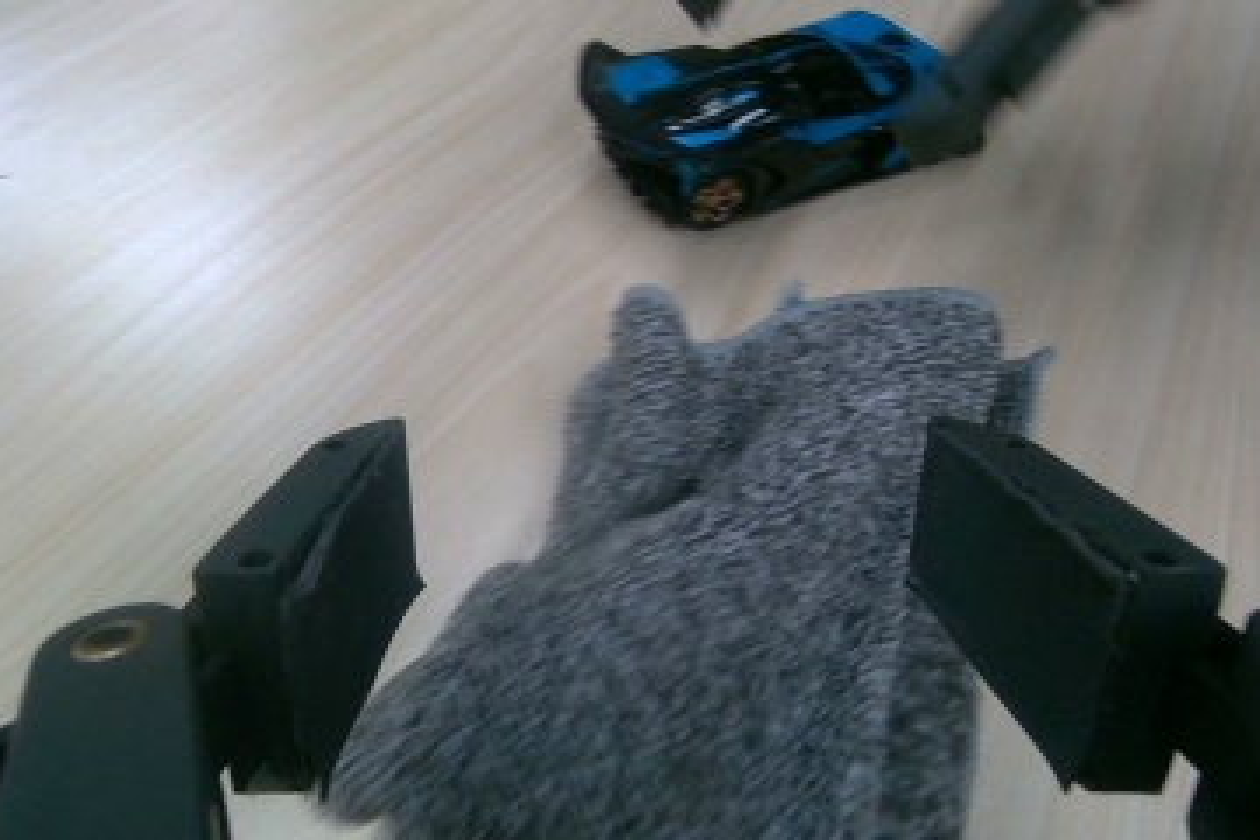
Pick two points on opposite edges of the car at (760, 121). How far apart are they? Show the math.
Physical size ≈ 10.5 cm
Opposite edges: (604, 141), (913, 103)
Size in pixels = √((913 - 604)² + (141 - 103)²) = 311 px
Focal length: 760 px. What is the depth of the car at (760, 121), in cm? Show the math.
Distance = focal length · physical size / size in pixels = 760 · 10.5 / 311 = 25.7 cm
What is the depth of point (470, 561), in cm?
18.1
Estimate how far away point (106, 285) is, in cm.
23.6
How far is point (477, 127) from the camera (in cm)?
28.5
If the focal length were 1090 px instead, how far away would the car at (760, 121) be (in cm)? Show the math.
Distance = focal length · physical size / size in pixels = 1090 · 10.5 / 311 = 36.8 cm
